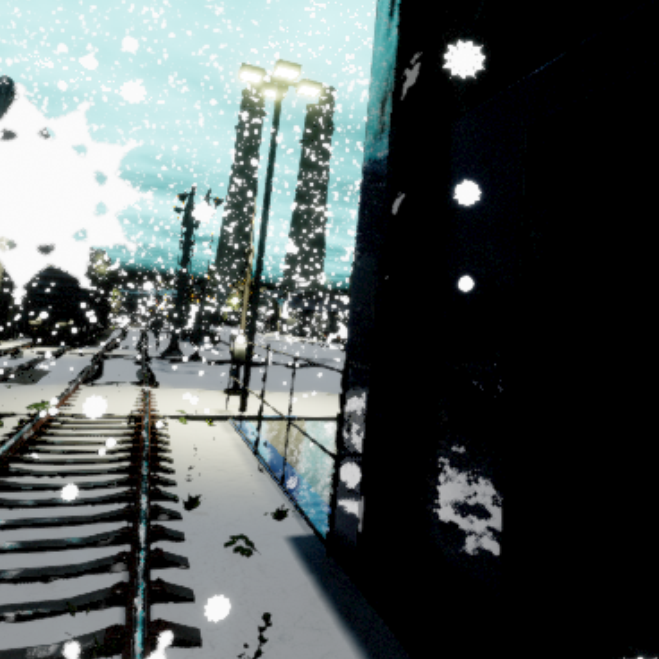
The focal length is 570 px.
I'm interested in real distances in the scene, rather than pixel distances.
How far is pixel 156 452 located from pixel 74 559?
4.98 metres

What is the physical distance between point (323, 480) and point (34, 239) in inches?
410

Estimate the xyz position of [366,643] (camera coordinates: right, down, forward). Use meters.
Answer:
(0.37, 2.62, 5.39)

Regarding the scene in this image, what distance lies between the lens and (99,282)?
4454cm

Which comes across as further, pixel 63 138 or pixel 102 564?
pixel 102 564

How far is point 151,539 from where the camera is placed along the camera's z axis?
284 inches

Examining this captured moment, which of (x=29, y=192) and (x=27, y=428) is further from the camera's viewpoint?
(x=27, y=428)

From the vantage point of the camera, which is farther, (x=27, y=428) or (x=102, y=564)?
(x=27, y=428)

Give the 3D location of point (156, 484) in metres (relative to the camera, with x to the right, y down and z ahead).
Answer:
(-2.49, 2.19, 9.43)

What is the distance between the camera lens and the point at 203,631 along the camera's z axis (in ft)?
17.7

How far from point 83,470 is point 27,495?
1.23m

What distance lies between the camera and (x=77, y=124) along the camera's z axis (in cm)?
42

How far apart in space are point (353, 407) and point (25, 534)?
391 cm

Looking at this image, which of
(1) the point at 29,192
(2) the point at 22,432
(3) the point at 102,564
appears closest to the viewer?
(1) the point at 29,192

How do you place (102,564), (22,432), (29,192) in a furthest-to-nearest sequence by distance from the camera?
1. (22,432)
2. (102,564)
3. (29,192)

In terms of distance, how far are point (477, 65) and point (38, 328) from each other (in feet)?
131

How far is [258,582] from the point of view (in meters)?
6.53

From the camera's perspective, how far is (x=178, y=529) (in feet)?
25.2

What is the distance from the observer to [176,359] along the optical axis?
118 ft

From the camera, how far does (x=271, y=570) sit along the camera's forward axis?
22.6 feet

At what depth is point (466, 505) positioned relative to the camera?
17.7 ft

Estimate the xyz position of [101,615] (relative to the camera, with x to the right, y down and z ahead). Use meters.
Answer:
(-1.85, 2.31, 5.54)

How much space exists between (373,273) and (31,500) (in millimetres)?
5427
